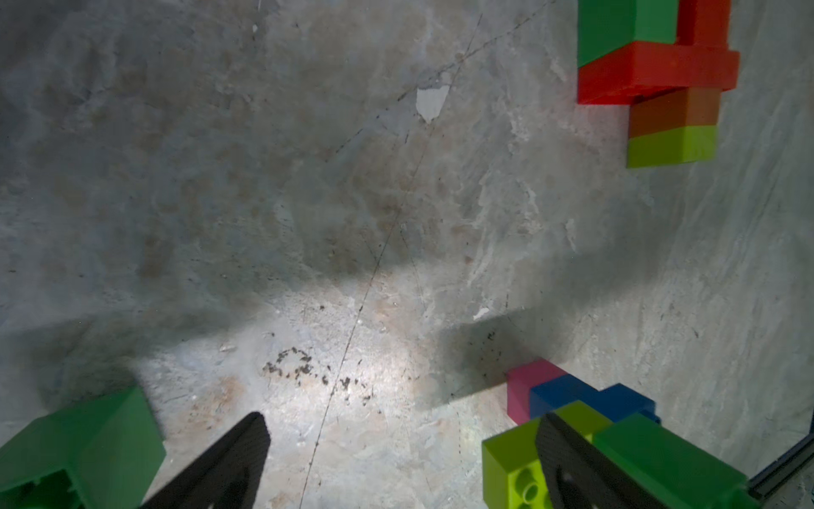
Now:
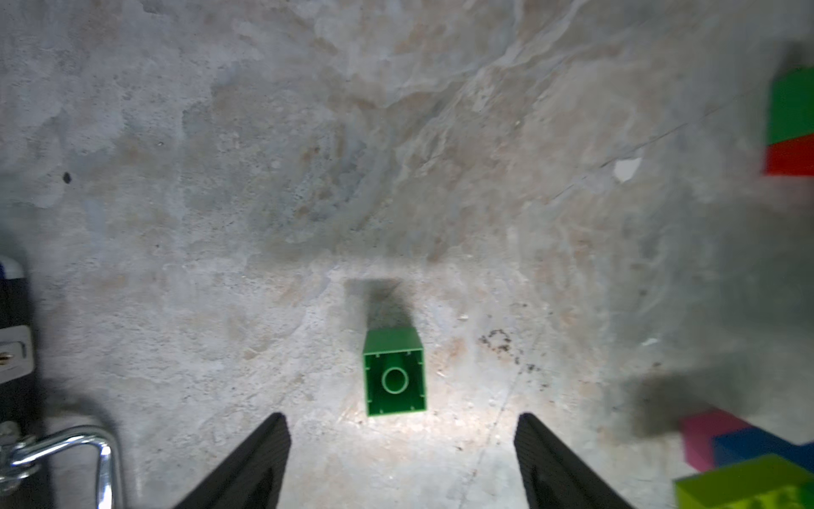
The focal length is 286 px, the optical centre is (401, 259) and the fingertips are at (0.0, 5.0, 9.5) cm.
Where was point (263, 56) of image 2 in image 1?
out of view
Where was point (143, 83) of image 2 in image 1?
out of view
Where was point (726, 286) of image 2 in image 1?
[549, 234]
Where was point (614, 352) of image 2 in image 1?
[444, 335]
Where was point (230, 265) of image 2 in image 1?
out of view
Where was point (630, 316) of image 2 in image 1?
[457, 290]
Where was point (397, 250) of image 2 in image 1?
[67, 268]
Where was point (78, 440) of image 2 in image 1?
out of view
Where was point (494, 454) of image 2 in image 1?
[317, 497]
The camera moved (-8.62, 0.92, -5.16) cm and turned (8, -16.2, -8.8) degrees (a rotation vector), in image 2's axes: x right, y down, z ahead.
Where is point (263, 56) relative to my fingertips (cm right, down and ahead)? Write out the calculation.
Same point in image 1: out of view, so can't triangulate
Depth by eye: about 17.8 cm
Right of the camera: about -8.6 cm
Down from the camera: about -11.9 cm
From the fingertips = (right, down, depth) - fingertips = (-8.6, -11.9, 17.8) - (0.0, 5.0, 9.5) = (-8.6, -16.9, 8.3) cm
If I closed now, would that point be between the fingertips? no
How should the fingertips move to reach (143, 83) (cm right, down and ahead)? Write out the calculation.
Same point in image 1: out of view, so can't triangulate
Depth by eye: about 17.5 cm
Right of the camera: about -15.9 cm
Down from the camera: about -10.1 cm
From the fingertips = (right, down, depth) - fingertips = (-15.9, -10.1, 17.5) - (0.0, 5.0, 9.5) = (-15.9, -15.1, 8.0) cm
If I closed now, would that point be between the fingertips? no
